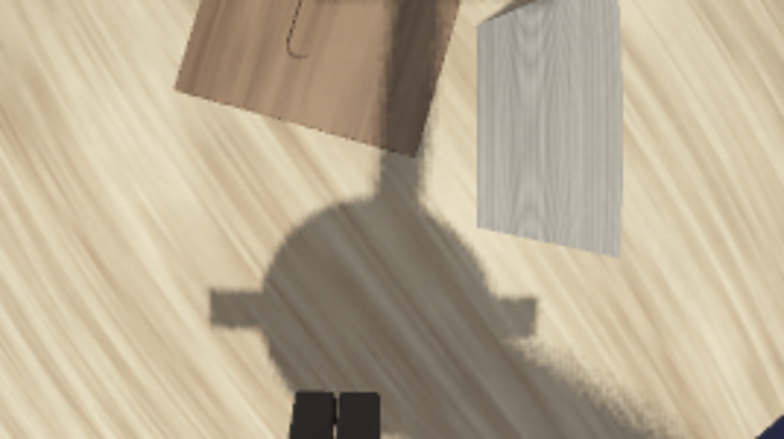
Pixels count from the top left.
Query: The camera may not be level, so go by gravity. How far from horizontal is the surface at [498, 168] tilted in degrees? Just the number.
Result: 69
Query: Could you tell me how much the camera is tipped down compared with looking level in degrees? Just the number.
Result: 84
